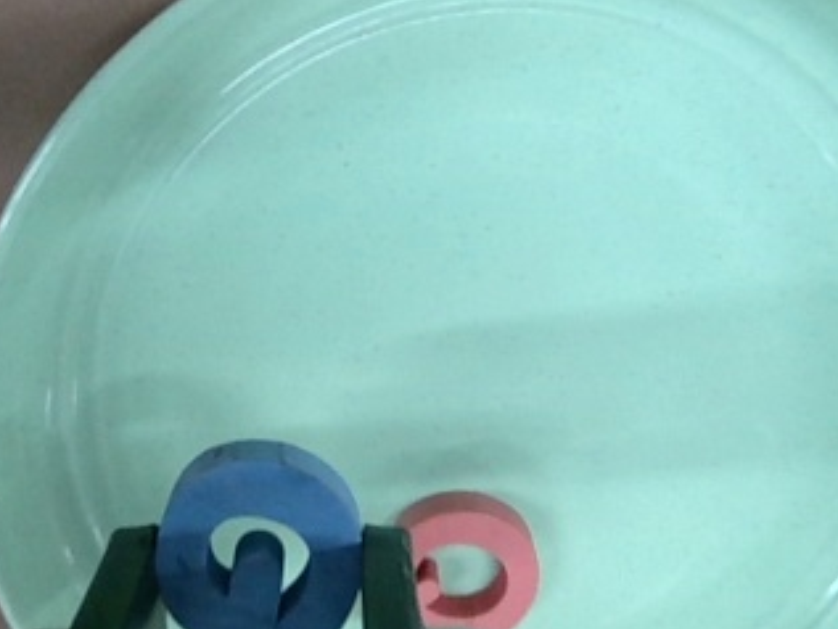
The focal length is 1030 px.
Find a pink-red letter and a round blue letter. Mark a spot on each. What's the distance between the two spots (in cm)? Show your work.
Pink-red letter: at (474, 558), depth ~ 20.7 cm
Round blue letter: at (260, 553), depth ~ 15.0 cm
Difference across the image ~ 4.5 cm
Depth difference = 20.7 - 15.0 = 5.7 cm
Distance = sqrt(difference across the image**2 + depth difference**2) = sqrt(4.5**2 + 5.7**2) = 7.3 cm
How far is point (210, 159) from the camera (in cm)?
18.9
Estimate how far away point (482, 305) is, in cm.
19.7
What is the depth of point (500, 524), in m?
0.201
